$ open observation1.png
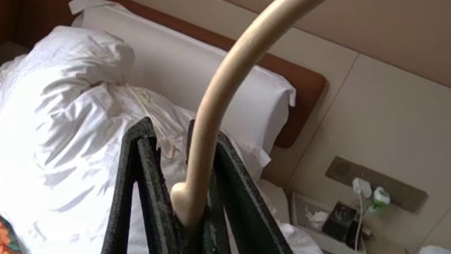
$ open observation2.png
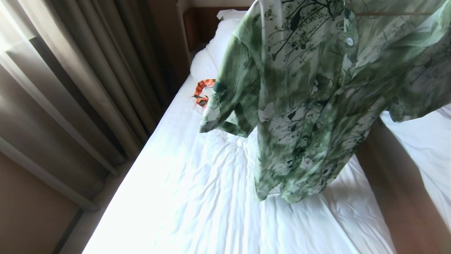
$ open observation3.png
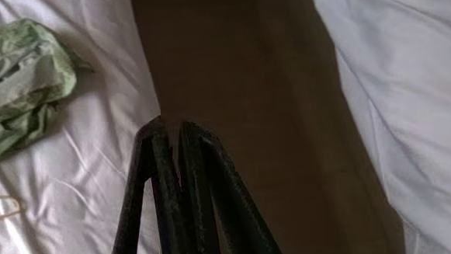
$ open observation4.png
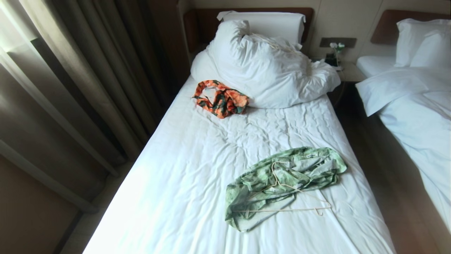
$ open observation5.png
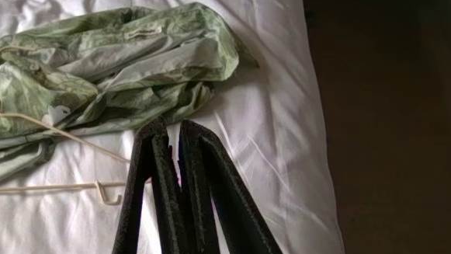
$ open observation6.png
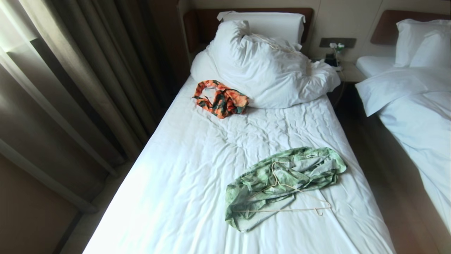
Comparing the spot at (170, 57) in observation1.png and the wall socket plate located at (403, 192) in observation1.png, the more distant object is the wall socket plate located at (403, 192) in observation1.png.
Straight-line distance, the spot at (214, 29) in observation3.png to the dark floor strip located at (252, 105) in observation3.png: 32 cm.
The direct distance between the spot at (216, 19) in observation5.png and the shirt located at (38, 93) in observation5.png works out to 29 cm.
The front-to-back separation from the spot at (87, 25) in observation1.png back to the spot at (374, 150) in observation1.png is 39 cm.
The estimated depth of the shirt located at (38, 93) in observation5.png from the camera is 61 cm.
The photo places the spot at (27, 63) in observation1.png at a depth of 121 cm.
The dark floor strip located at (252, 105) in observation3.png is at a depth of 163 cm.
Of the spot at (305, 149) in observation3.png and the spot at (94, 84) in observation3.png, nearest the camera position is the spot at (94, 84) in observation3.png.
